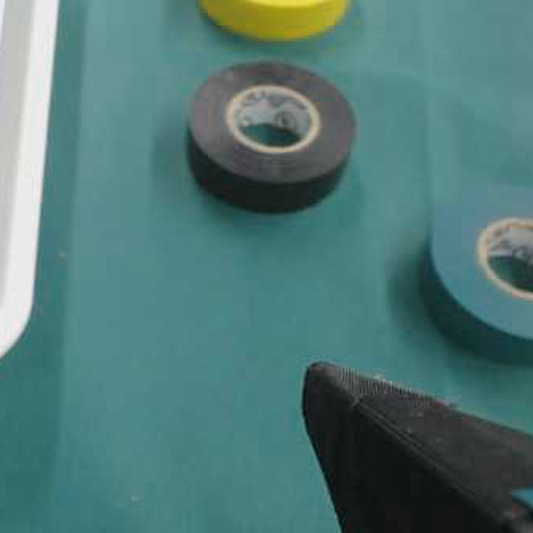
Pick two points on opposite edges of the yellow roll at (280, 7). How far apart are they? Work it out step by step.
Real size: about 6.5 cm
Opposite edges: (202, 7), (346, 7)
Size in the image = 346 - 202 = 144 px
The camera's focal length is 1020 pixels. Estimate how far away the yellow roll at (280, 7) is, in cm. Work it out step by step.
Depth = focal length * real size / size in the image = 1020 * 6.5 / 144 = 46.0 cm
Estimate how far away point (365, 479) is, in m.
0.142
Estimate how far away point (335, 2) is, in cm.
45.1
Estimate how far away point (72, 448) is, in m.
0.342
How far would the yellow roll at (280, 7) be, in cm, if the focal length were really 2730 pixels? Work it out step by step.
Depth = focal length * real size / size in the image = 2730 * 6.5 / 144 = 123.2 cm
